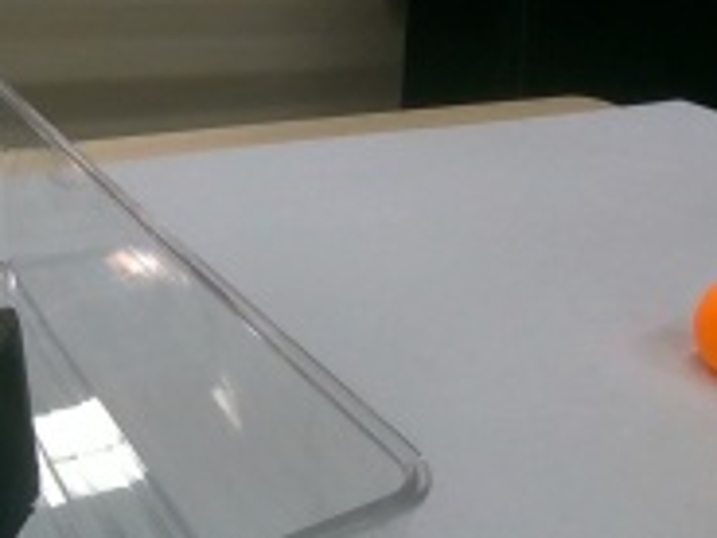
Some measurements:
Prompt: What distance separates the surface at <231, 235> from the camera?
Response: The surface at <231, 235> sits about 372 mm away.

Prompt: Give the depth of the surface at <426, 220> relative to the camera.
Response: That's 416 mm.

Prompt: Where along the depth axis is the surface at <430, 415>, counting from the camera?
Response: Depth: 264 mm.

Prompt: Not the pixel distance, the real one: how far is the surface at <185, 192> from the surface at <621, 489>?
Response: About 254 mm, straight-line.

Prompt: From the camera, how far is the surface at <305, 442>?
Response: I'd say 151 mm.

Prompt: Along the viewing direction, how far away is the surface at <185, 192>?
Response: It's 412 mm away.

